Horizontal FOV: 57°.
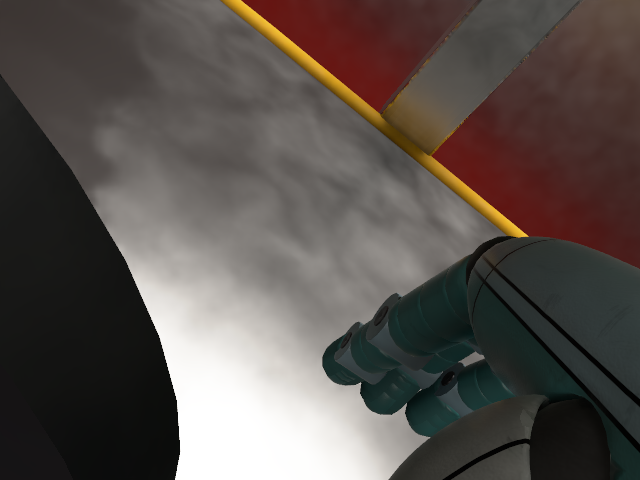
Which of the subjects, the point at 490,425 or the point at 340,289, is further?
the point at 340,289

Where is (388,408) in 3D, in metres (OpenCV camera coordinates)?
(0.027, 0.067, 0.233)

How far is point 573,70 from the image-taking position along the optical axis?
160.9 cm

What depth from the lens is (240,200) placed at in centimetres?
43.8

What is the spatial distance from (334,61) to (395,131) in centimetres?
118.5

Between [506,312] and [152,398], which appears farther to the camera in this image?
[506,312]

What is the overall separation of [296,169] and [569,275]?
40.5 centimetres

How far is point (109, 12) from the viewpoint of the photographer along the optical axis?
486 millimetres

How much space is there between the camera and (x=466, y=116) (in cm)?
67.3

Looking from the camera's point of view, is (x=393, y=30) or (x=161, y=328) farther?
(x=393, y=30)

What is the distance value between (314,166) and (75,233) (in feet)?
1.474

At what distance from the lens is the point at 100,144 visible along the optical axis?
0.394 m

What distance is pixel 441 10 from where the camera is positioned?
1.633 metres

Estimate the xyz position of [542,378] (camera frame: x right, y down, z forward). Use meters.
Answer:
(0.036, 0.022, 0.095)

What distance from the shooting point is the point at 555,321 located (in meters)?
0.098

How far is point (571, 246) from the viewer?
0.120 m

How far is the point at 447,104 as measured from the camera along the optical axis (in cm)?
67.2

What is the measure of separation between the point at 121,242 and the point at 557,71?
1557 millimetres

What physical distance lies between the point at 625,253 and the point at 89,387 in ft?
6.685

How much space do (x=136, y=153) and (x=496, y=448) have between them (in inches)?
14.53

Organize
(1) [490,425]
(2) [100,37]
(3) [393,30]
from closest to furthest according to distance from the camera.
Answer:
(1) [490,425]
(2) [100,37]
(3) [393,30]

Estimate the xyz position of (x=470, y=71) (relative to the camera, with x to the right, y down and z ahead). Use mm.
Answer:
(164, -184, 643)

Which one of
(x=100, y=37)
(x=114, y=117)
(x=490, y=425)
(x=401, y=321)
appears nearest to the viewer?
(x=490, y=425)
